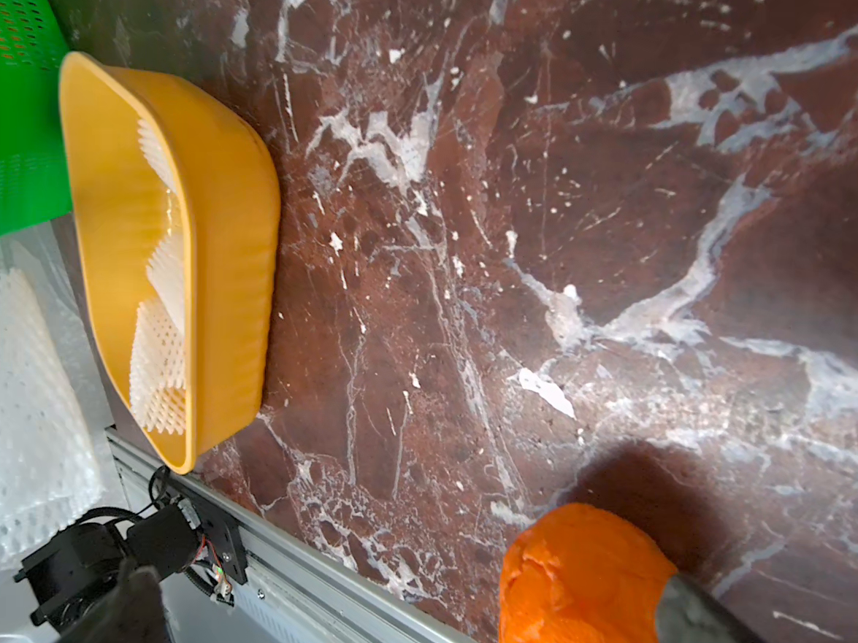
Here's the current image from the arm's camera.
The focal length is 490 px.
Q: If the bare wrinkled orange at [584, 578] switched sides relative to the gripper, would it end up on the camera's right?
Options: yes | no
A: no
Q: Which direction in the camera image, left or right, would you advise sending the gripper so it ends up nearer the bare wrinkled orange at [584, 578]?
Options: right | left
A: right
